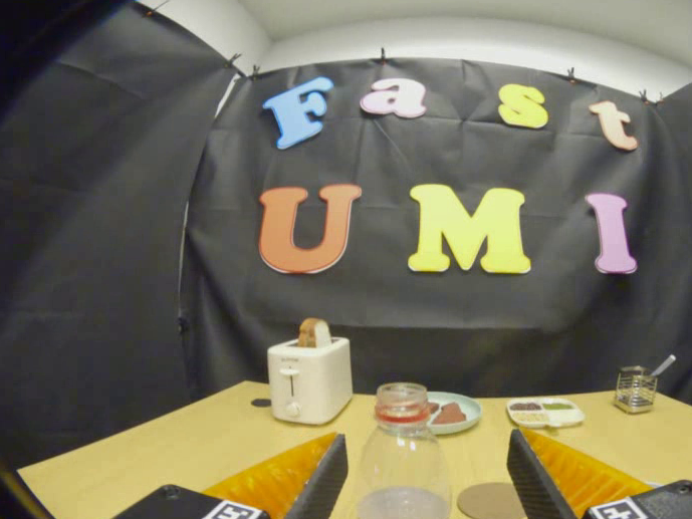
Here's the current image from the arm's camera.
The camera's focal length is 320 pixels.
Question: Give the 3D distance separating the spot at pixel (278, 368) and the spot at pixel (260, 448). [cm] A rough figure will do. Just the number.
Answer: 18

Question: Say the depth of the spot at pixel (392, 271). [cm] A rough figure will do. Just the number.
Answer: 89

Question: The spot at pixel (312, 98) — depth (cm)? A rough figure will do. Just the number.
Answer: 109

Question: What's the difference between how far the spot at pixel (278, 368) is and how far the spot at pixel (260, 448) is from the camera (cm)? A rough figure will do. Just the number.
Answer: 14

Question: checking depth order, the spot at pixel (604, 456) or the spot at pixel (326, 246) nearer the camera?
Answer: spot at pixel (604, 456)

